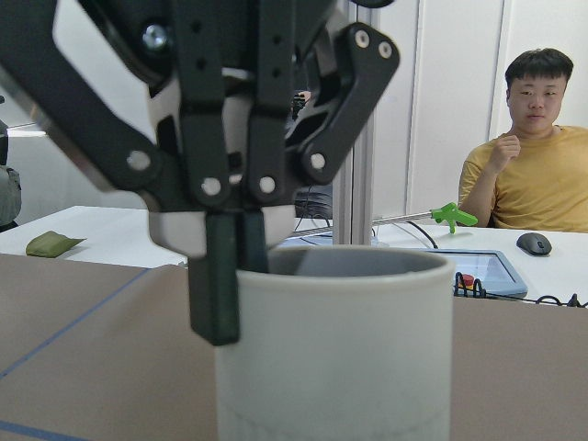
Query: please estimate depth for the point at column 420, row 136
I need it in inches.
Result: Around 96.8 in
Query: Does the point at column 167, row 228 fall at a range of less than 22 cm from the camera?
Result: Yes
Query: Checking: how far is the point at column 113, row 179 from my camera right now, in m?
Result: Around 0.120 m
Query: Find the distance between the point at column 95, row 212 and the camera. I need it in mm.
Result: Around 1584 mm
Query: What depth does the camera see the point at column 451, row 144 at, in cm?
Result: Around 244.1 cm
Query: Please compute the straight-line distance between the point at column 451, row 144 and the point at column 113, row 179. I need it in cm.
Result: Around 254.2 cm
